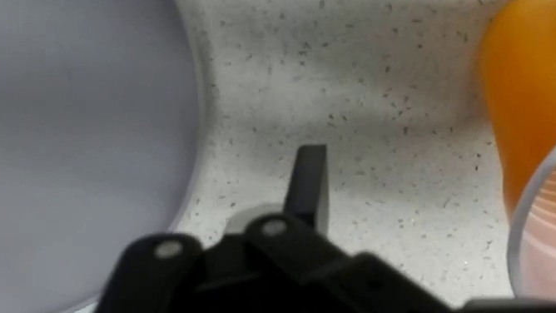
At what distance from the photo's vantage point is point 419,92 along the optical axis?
254 millimetres

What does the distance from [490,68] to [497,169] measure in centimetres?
7.7

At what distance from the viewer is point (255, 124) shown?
26.8 cm

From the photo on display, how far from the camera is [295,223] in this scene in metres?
0.12

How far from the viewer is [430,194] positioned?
0.927 feet

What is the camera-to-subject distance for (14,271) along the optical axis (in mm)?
314

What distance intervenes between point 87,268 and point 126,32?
0.396 ft

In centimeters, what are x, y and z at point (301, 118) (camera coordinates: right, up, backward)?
(1.1, 1.7, -26.5)

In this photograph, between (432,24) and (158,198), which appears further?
(158,198)

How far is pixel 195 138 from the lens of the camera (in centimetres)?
26.0

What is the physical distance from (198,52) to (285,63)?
0.04 metres

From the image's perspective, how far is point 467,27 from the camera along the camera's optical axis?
236 millimetres

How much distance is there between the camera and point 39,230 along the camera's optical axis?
0.985 feet

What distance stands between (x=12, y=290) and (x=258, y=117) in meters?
0.15

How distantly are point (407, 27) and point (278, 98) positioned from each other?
63 mm

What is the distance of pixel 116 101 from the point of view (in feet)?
0.86

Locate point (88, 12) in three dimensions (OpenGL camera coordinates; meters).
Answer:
(-0.072, 0.056, -0.243)

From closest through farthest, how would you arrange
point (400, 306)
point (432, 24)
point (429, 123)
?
point (400, 306)
point (432, 24)
point (429, 123)

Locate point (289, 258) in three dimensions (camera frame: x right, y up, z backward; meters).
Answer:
(0.002, -0.017, -0.106)

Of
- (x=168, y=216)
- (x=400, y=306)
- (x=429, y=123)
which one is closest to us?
(x=400, y=306)

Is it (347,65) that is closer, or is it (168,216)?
(347,65)

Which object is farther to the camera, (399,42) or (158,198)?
(158,198)
